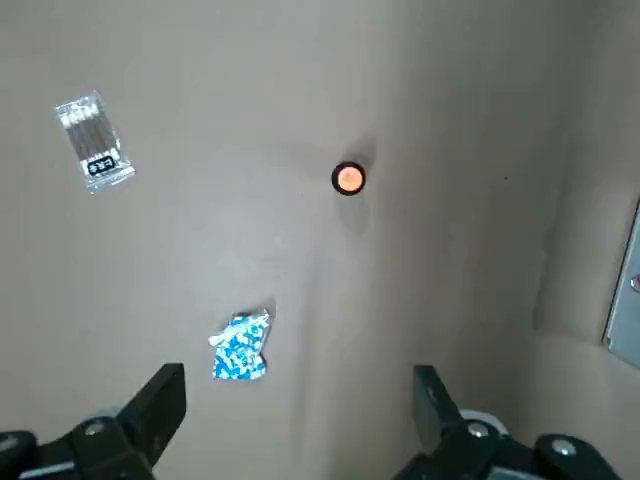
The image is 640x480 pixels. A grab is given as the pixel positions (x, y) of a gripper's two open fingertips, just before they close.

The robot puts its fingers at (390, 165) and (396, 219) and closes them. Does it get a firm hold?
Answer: No

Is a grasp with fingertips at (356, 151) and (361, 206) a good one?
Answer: Yes

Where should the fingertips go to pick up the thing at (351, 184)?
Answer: [[343, 202], [352, 155]]

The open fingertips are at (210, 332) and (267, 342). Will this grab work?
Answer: Yes

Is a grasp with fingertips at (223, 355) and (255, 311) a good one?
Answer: No

